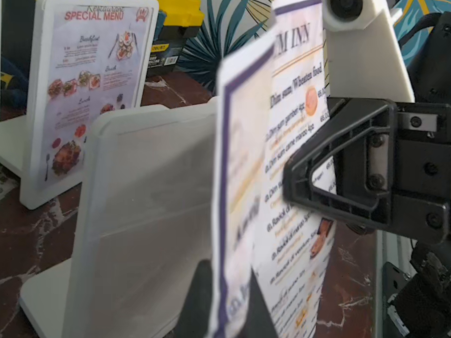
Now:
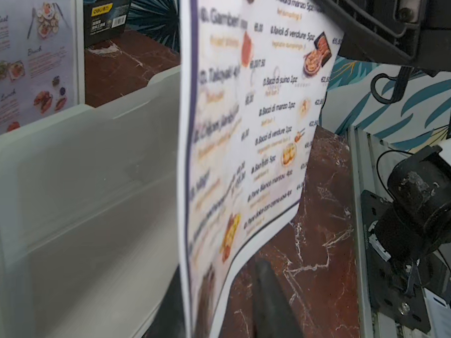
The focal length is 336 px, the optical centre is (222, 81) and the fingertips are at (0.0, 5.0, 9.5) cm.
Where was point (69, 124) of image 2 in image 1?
[154, 115]
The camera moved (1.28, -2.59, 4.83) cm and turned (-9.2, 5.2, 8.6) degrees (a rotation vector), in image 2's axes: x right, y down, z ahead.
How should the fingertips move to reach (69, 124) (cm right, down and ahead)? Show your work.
In image 1: (154, 115)
Lens distortion: small
Without the rotation = (154, 115) rotated by (9.2, -5.2, -8.6) degrees = (124, 74)
Disparity in x = 124 - 69 = 55 px
Pixels from centre = 124 - 222 = -98 px
Depth = (focal length * move right - pixels from centre * move ahead) / disparity = (336 * 1.28 - (-98) * 4.83) / 55 = (430.08 - (-473.34)) / 55 = 903.42 / 55 = 16.4 cm
Right of the camera = (x - centre x) * depth / focal length = (69 - 222) * 16.4 / 336 = -7.5 cm
Down from the camera = (y - centre y) * depth / focal length = (124 - 81) * 16.4 / 336 = 2.1 cm
Offset = (right, down, depth) - fingertips = (-7.5, 2.1, 16.4) - (0.0, 5.0, 9.5) = (-7.5, -2.9, 6.9) cm
Would closing now pinch that exact spot? no
